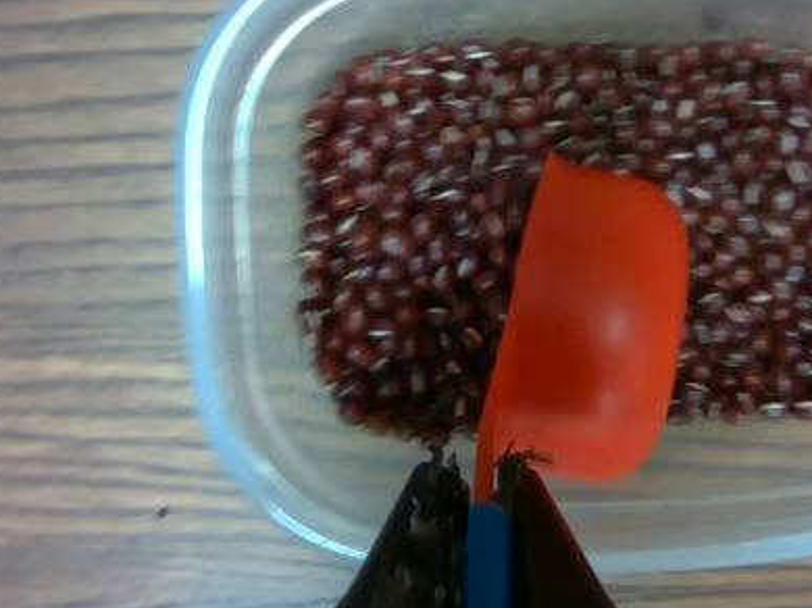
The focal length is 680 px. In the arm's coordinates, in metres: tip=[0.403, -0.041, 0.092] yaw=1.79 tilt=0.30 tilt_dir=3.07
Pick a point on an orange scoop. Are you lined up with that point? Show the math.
Orange scoop: pixel (588, 357)
Going straight down, the gripper lands at: (473, 365)
Gap right in the image ≈ 0.019 m
Gap up in the image ≈ 0.012 m
Image right, in the arm's axes = (cos(yaw), sin(yaw)) = (cos(1.79), sin(1.79)) = (-0.217, 0.976)
Image up, in the arm's axes = (-sin(yaw), cos(yaw)) = (-0.976, -0.217)
Move = gap right × image right + gap up × image up = 0.019 × (-0.217, 0.976) + 0.012 × (-0.976, -0.217) = (-0.016, 0.016) m
New position = tip + move = (0.403, -0.041) + (-0.016, 0.016) = (0.387, -0.025) m
Distance to move = √((-0.016)² + 0.016²) = 0.023 m
Lined up (within 0.02 m)? 0.023 ≥ 0.02, so no
